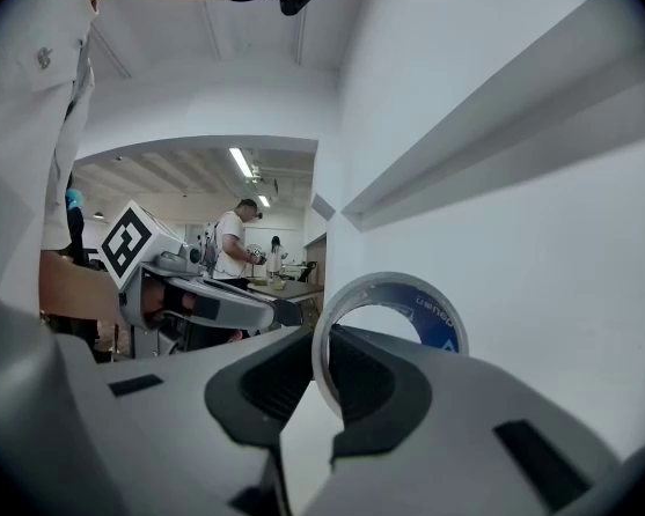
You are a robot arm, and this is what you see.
So is the point at (381, 122) further from the camera than 1 m, would you say? no
Of the point at (214, 137) and the point at (387, 115), which is a longer way from the camera? the point at (214, 137)
Give me the range from the camera to the point at (264, 186). Measure in m. 4.168 m
